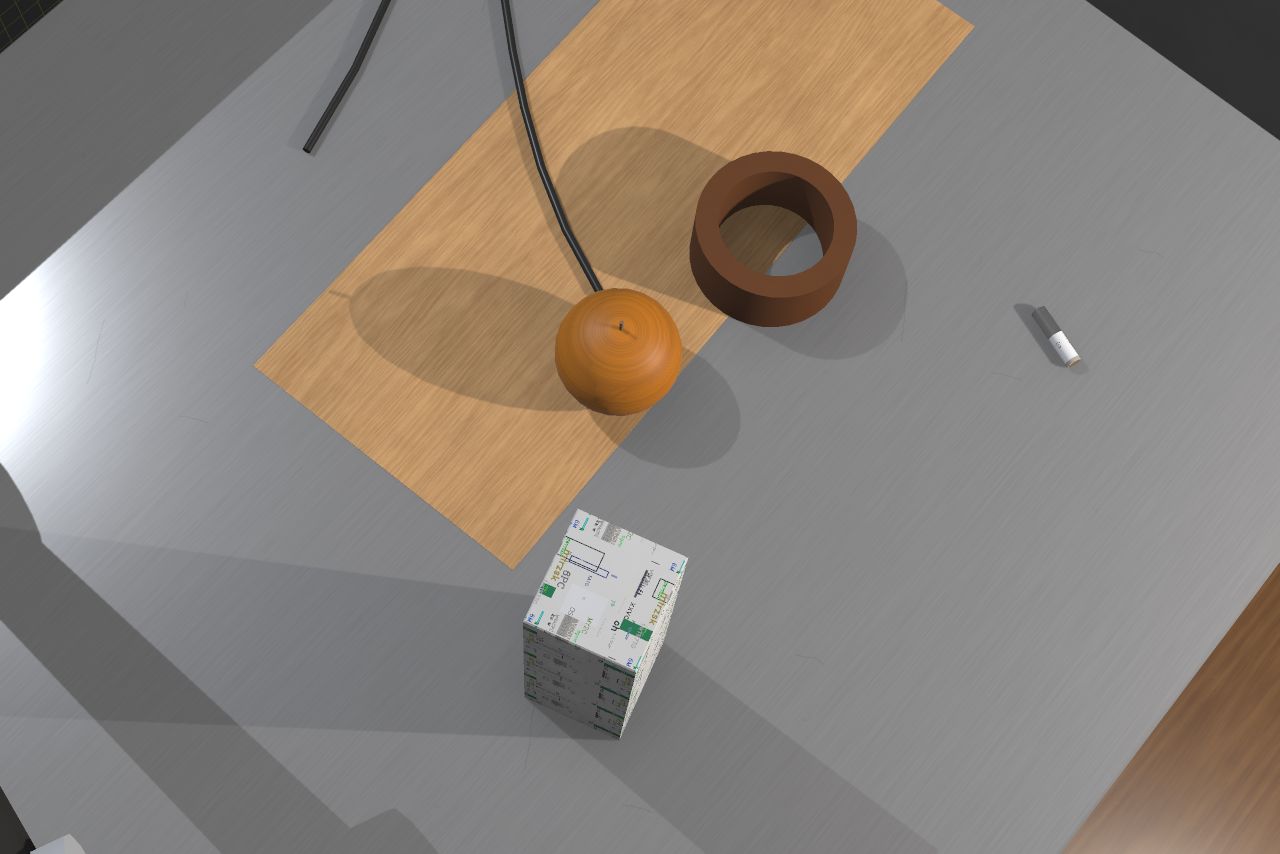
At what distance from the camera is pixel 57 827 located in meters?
1.067

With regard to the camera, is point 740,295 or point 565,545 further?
point 740,295

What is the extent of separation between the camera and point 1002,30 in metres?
1.294

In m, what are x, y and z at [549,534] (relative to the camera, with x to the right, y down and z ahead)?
(-0.058, 0.068, 1.146)

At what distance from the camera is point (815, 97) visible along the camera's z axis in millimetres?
1266

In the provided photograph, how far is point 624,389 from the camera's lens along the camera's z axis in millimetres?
1119

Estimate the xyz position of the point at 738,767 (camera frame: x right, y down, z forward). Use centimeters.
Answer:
(6.0, 20.8, 110.2)

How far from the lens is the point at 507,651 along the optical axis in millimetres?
1118

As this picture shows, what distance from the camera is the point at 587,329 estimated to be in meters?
1.119

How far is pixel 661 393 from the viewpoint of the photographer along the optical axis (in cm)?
113.7

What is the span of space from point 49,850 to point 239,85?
709 mm

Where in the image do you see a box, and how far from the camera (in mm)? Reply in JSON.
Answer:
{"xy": [599, 623], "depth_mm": 930}

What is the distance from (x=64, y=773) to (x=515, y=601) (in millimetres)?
288

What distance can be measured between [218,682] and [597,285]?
35.4 cm

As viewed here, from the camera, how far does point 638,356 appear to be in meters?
1.114

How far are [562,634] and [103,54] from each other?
587mm

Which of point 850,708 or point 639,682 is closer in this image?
point 639,682

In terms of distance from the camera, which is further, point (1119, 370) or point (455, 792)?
point (1119, 370)
